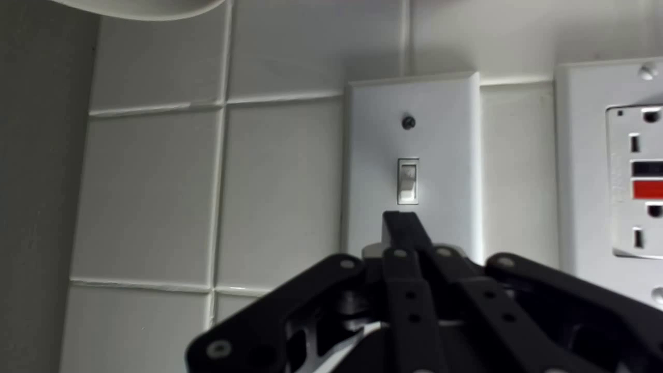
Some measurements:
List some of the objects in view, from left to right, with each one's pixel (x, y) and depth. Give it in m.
- white light switch: [408, 172], 0.191 m
- white electrical outlet: [413, 143], 0.193 m
- white electrical outlet: [607, 235], 0.164 m

